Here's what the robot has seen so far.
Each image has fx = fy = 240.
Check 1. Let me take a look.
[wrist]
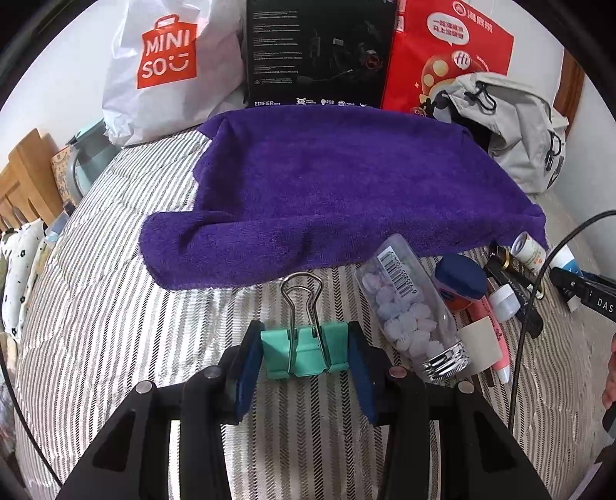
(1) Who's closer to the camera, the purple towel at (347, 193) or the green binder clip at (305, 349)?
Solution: the green binder clip
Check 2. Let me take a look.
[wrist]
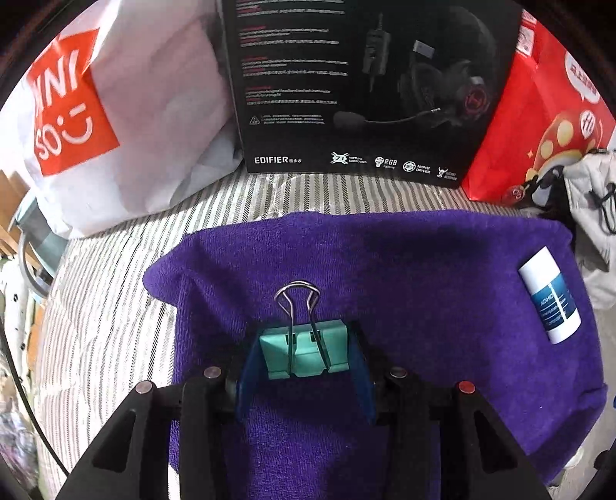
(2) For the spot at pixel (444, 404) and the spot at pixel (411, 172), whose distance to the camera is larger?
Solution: the spot at pixel (411, 172)
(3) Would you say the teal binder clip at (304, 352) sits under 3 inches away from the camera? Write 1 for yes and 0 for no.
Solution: 0
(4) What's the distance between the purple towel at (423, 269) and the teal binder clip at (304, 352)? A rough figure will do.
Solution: ~4 inches
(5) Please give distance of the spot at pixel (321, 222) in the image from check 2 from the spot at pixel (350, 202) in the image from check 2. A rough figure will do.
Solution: ~3 inches
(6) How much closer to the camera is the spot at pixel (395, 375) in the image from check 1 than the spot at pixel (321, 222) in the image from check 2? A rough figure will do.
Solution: 2 inches
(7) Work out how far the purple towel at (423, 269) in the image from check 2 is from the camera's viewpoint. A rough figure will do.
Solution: ~6 inches
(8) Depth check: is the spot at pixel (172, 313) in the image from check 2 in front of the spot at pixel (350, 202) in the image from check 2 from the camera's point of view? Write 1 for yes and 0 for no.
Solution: 1
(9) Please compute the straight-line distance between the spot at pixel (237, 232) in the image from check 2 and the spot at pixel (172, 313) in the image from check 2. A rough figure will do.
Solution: ~3 inches
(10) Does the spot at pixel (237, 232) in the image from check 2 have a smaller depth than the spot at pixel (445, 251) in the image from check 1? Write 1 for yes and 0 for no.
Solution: 1
